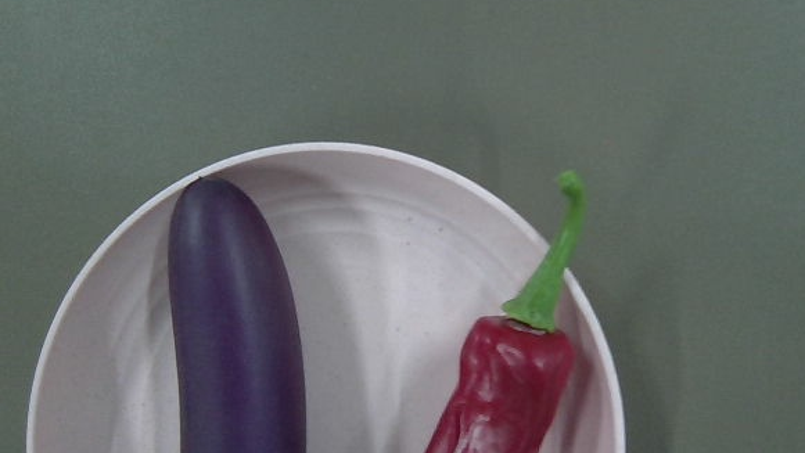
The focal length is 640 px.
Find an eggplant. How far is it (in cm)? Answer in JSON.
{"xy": [236, 324], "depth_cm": 19.7}
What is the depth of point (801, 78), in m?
0.229
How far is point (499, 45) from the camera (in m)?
0.238
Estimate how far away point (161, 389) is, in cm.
23.6
